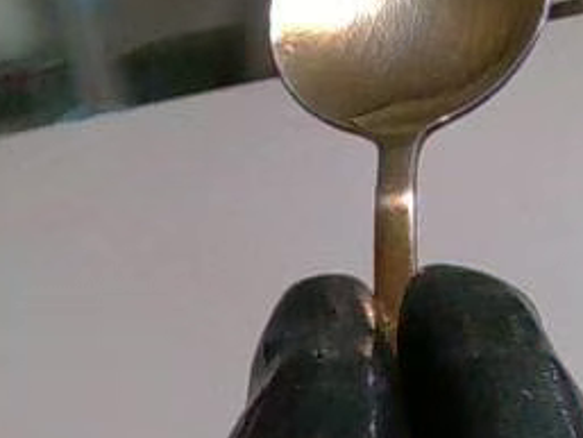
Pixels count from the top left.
### Work out which of point <332, 46> and point <370, 398> is closer to the camera.
point <370, 398>

### Determine whether point <273, 373> or point <413, 128> is closer to the camera.
point <273, 373>

### Is point <307, 346> further away from the camera than point <525, 30>?
no

### Compute the norm of the vector from point <332, 46> to point <273, 373>. Use inches.
2.6

### Looking at this photo, what's the depth of point <384, 214>? Use inches.
4.9

### how far between point <413, 128> and point <307, 346>
Use inches.
2.2

